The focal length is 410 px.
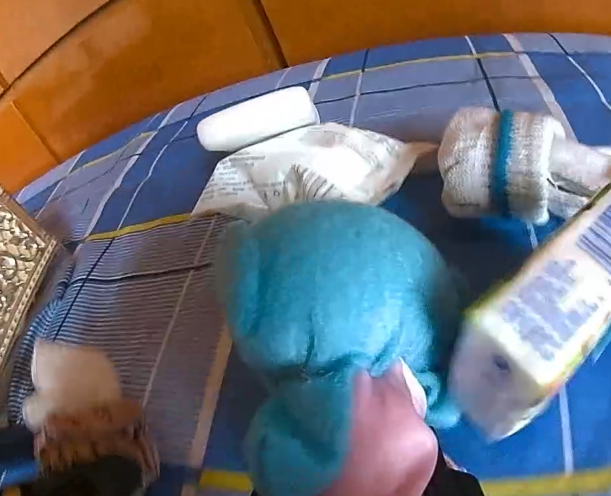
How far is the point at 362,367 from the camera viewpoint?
0.090 metres

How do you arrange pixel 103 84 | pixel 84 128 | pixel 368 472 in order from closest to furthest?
pixel 368 472 < pixel 103 84 < pixel 84 128

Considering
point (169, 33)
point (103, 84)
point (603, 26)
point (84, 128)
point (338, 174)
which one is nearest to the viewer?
point (338, 174)

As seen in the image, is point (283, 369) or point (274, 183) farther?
point (274, 183)

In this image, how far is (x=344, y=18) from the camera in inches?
14.75

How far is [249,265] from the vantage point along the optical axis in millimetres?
102

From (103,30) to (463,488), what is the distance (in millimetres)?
542

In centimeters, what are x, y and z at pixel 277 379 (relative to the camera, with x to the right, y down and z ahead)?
(-0.7, 3.1, 9.3)

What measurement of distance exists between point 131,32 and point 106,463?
0.462 meters

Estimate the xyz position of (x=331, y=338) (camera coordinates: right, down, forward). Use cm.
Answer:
(0.6, 2.0, 9.0)

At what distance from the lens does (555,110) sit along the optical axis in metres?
0.213

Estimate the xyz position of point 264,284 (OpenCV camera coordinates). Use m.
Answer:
(-0.010, 0.009, 0.098)

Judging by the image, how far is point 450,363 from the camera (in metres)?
0.098

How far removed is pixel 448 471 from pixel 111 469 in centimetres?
10.9

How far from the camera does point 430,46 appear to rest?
0.329 m

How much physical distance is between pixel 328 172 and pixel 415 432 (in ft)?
0.415

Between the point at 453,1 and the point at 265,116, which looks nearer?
the point at 265,116

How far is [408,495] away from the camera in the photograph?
0.073 meters

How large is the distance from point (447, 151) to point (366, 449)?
12.0 centimetres

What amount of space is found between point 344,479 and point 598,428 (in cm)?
8.7

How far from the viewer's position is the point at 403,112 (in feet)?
0.846

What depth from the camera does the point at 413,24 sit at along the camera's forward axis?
0.363 m

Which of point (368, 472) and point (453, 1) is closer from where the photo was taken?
point (368, 472)
